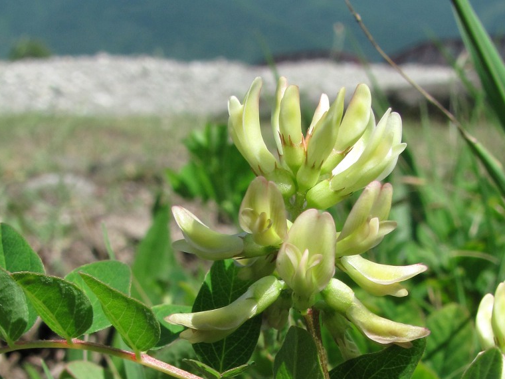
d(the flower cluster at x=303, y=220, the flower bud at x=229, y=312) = 1.7 cm
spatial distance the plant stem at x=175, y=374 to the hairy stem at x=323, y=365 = 2.3 cm
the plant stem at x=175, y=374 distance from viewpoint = 13.8 cm
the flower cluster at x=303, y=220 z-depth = 12.8 cm
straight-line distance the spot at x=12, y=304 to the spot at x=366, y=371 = 5.2 cm
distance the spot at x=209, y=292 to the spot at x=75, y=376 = 4.0 cm
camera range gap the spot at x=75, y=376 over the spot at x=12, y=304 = 3.3 cm
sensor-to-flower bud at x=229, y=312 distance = 13.3 cm
